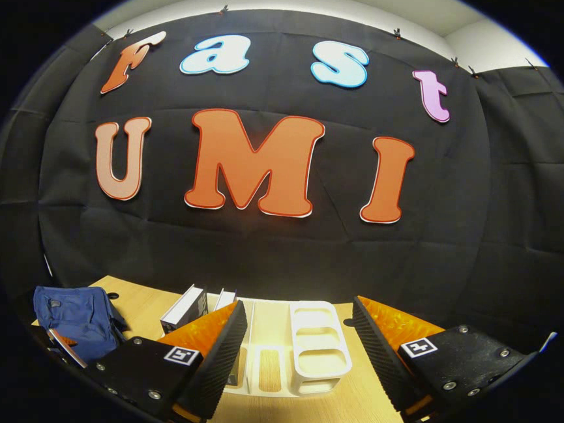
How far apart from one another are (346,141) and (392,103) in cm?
23.8

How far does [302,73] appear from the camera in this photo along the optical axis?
482mm

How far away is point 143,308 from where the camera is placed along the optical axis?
52.9 centimetres

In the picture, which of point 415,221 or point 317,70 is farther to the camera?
point 415,221

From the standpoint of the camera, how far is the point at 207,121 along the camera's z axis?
492 mm

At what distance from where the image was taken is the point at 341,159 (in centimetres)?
53.5

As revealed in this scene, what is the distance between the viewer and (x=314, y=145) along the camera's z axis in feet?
1.696

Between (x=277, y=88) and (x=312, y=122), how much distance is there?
15.6 centimetres

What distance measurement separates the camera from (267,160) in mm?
520

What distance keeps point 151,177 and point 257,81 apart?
438 mm

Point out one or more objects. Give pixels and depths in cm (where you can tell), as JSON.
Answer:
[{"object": "schoolbag", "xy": [77, 313]}, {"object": "compartmented holder", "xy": [320, 339], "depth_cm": 32.8}, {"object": "book", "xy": [184, 306], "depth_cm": 30.2}]

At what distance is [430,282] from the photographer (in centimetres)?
65.2

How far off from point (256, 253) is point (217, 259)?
0.414ft

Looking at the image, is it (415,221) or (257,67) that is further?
(415,221)

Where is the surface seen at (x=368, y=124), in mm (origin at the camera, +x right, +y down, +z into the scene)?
(247, -286, 518)

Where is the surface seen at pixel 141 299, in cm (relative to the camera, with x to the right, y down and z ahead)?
(-52.3, 36.8, 57.9)

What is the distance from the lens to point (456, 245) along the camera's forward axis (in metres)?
0.616
